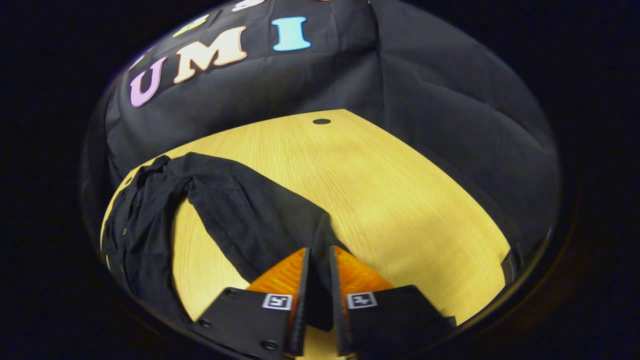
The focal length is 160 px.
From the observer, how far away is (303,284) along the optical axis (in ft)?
0.273

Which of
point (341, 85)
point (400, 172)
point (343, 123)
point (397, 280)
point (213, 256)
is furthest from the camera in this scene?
point (341, 85)

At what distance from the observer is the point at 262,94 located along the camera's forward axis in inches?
20.60

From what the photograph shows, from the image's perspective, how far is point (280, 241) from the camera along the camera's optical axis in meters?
0.152

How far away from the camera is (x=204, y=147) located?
0.370 m

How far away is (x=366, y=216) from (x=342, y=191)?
0.161 ft

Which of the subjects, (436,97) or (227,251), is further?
(436,97)

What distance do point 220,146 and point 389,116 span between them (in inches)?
31.12

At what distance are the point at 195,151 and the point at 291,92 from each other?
462 mm

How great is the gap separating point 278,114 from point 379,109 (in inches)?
20.34

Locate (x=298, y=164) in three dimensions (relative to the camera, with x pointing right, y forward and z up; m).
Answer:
(-0.027, 0.254, 0.056)

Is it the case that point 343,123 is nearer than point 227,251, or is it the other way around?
point 227,251

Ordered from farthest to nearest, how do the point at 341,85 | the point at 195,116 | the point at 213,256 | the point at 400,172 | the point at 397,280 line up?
the point at 341,85 > the point at 195,116 > the point at 400,172 > the point at 213,256 > the point at 397,280

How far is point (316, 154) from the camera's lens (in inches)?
10.76

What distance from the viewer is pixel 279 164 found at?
257 mm

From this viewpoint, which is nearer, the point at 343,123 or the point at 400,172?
the point at 400,172

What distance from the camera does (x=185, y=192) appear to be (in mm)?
213

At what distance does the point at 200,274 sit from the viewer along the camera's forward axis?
0.119m

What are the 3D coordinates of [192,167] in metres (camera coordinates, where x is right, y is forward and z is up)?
(-0.245, 0.254, 0.064)

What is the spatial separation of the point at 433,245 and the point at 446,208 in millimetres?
68

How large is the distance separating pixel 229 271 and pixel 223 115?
2.221 ft

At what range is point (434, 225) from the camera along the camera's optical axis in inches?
5.80

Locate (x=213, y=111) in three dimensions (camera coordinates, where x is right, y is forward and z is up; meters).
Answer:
(-0.422, 0.493, 0.393)
